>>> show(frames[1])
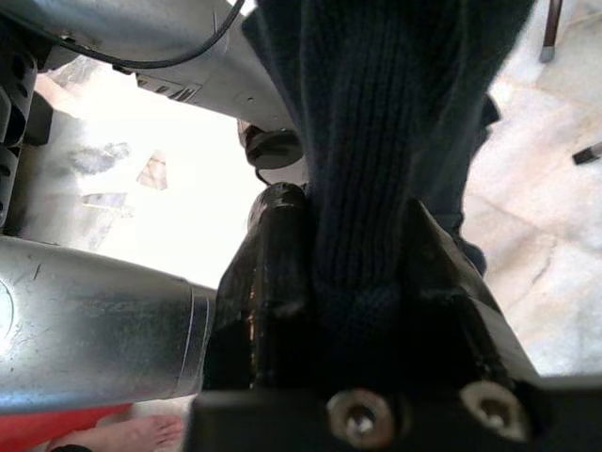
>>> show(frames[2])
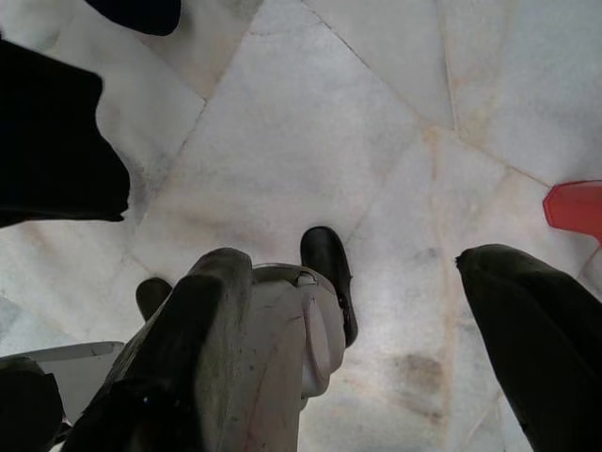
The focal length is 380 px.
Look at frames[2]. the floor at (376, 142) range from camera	59.8 centimetres
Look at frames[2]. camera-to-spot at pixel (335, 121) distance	60.3 centimetres
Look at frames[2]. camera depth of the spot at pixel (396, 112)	58.8 centimetres
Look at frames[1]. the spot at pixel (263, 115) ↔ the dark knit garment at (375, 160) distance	32.0 centimetres
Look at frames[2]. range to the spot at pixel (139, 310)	69.2 centimetres
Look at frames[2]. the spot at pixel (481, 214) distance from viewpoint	59.2 centimetres
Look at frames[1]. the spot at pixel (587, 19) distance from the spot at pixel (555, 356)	70.3 centimetres
